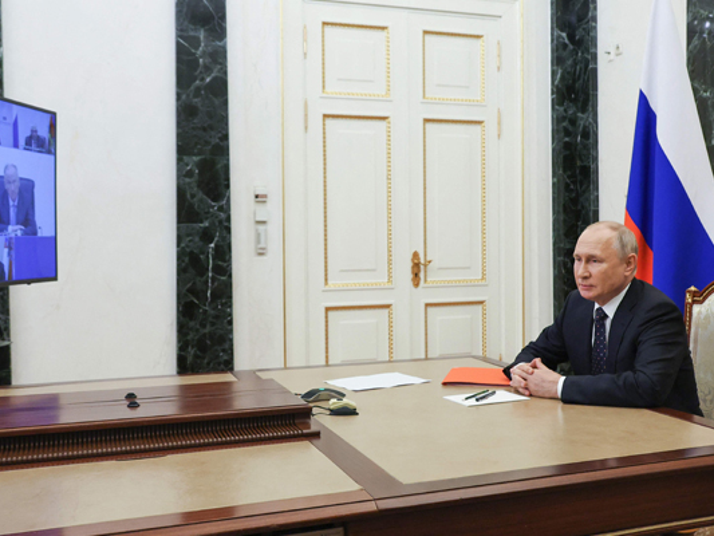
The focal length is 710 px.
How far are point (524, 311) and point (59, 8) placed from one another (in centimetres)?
361

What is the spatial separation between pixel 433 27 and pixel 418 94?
1.58ft

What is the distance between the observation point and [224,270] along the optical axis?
4370 mm

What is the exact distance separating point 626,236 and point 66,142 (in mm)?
3225

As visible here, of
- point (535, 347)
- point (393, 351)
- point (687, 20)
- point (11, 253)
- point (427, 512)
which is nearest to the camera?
point (427, 512)

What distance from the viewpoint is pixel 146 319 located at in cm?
433

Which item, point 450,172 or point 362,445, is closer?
point 362,445

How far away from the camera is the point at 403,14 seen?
4.82 metres

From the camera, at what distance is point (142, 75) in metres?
4.29

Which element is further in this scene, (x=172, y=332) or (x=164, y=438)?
(x=172, y=332)

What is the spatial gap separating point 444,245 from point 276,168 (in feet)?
4.29

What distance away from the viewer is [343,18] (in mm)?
4699

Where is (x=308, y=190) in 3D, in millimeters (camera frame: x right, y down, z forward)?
(-317, -507, 4664)

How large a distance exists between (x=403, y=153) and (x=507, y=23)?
48.5 inches

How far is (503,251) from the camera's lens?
5.12 metres

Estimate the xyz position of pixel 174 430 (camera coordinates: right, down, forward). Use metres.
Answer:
(-0.41, 0.37, 1.60)

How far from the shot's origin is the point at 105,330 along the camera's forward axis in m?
4.26

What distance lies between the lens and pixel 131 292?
4300 millimetres

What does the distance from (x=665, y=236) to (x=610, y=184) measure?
152 cm

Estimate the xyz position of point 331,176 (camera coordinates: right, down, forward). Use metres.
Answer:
(-0.17, -0.61, 4.72)

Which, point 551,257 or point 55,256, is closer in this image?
point 55,256

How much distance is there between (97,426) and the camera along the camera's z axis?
1.54 m

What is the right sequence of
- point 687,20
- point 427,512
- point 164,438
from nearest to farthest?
point 427,512
point 164,438
point 687,20
